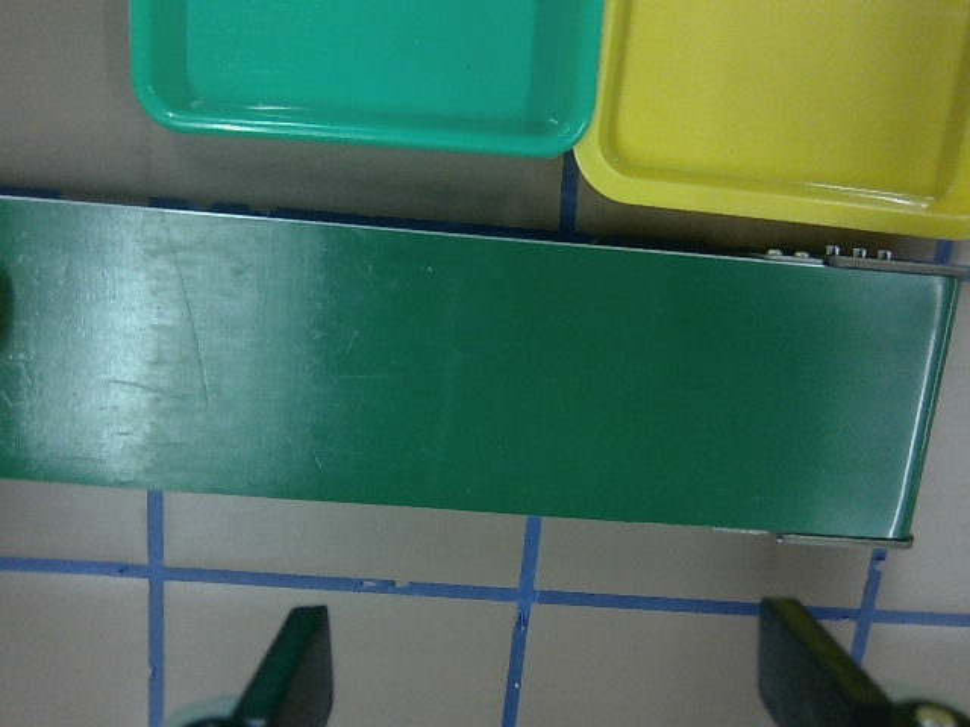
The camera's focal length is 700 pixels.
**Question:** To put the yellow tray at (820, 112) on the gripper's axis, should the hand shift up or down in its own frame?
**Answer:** up

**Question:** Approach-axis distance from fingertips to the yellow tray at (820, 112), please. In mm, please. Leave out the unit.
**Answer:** 275

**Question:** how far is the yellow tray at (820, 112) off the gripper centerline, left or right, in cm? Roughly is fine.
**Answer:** 18 right

